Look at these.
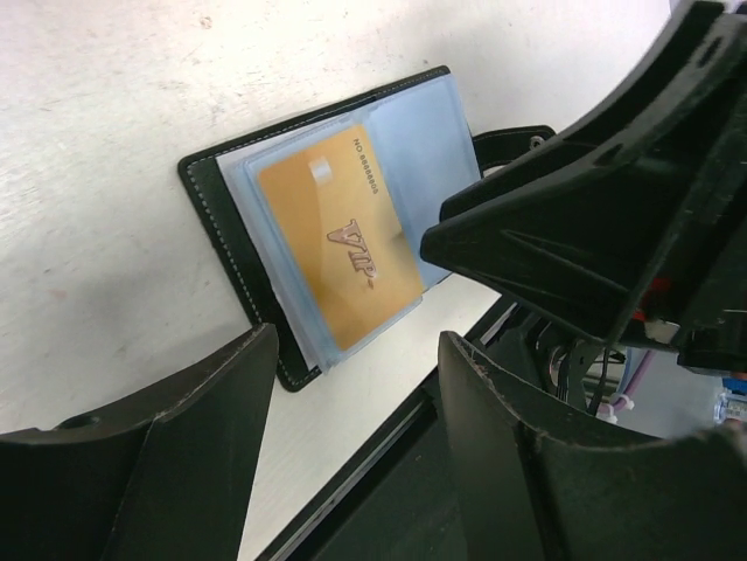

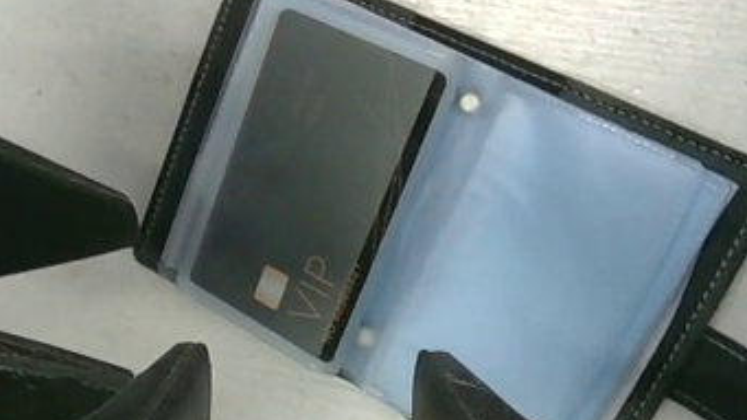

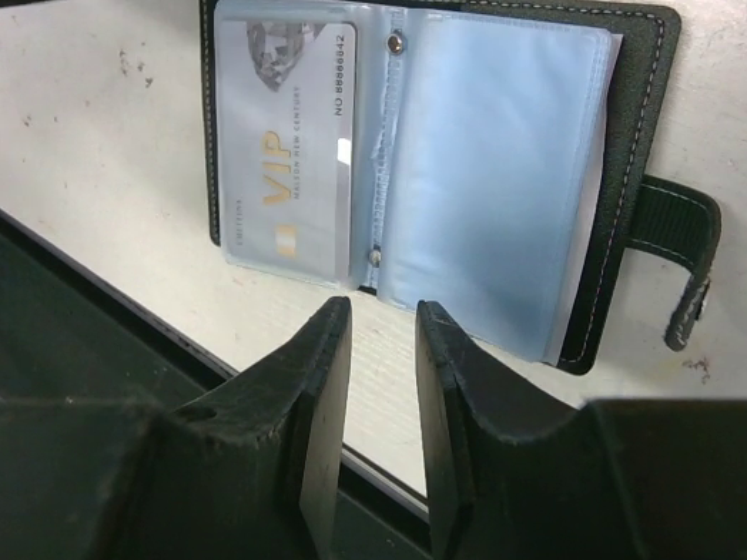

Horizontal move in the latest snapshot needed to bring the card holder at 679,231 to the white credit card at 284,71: left.
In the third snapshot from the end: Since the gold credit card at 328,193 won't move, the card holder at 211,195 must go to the right in the image to meet it.
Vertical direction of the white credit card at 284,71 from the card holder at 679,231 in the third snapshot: up
